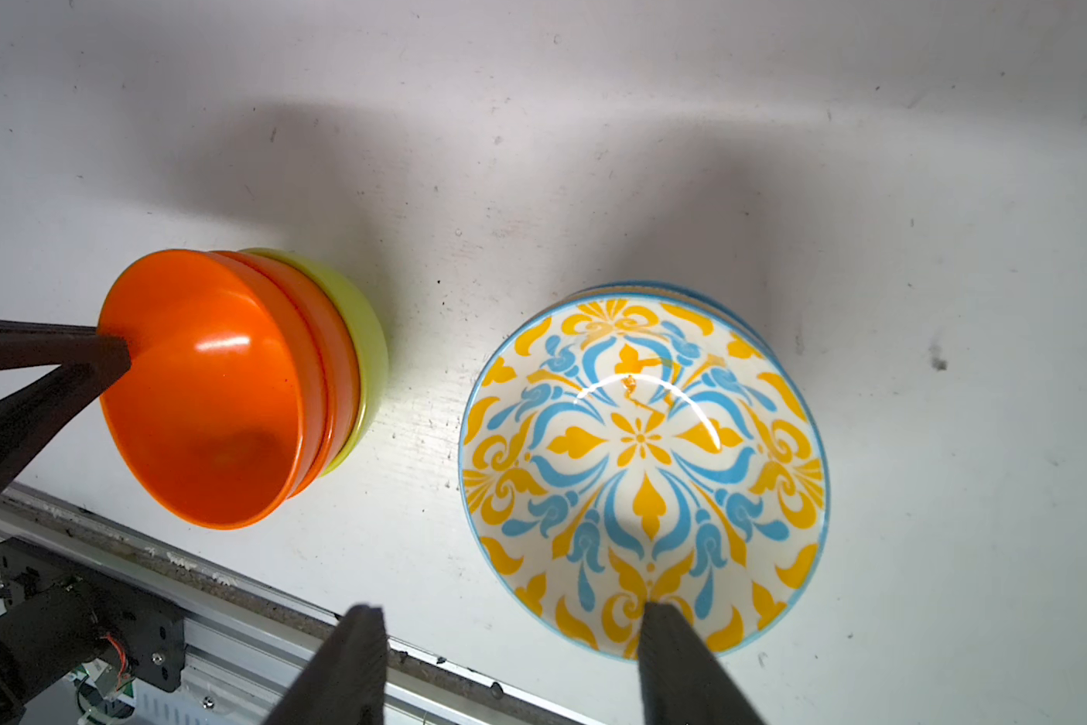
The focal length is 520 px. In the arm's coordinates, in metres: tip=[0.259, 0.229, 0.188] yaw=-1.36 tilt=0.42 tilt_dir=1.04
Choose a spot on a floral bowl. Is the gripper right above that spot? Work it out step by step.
Floral bowl: at (641, 464)
Going straight down, the gripper lands at: (611, 410)
Error right in the picture ≈ 0.014 m
Error up in the picture ≈ -0.021 m
Picture right, in the arm's axes = (cos(yaw), sin(yaw)) = (cos(-1.36), sin(-1.36)) = (0.209, -0.978)
Picture up, in the arm's axes = (-sin(yaw), cos(yaw)) = (0.978, 0.209)
Move = error right × picture right + error up × picture up = 0.014 × (0.209, -0.978) + (-0.021) × (0.978, 0.209) = (-0.018, -0.018) m
Goal = tip + move = (0.259, 0.229) + (-0.018, -0.018) = (0.241, 0.211) m
Length of the move = √((-0.018)² + (-0.018)²) = 0.025 m
Lined up (within 0.02 m)? 0.025 ≥ 0.02, so no
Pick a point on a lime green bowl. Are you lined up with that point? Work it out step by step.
Lime green bowl: at (366, 326)
Going straight down, the gripper lands at: (611, 410)
Error right in the picture ≈ -0.127 m
Error up in the picture ≈ 0.022 m
Picture right, in the arm's axes = (cos(yaw), sin(yaw)) = (cos(-1.36), sin(-1.36)) = (0.209, -0.978)
Picture up, in the arm's axes = (-sin(yaw), cos(yaw)) = (0.978, 0.209)
Move = error right × picture right + error up × picture up = -0.127 × (0.209, -0.978) + 0.022 × (0.978, 0.209) = (-0.005, 0.129) m
Goal = tip + move = (0.259, 0.229) + (-0.005, 0.129) = (0.254, 0.358) m
Length of the move = √((-0.005)² + 0.129²) = 0.129 m
Lined up (within 0.02 m)? 0.129 ≥ 0.02, so no
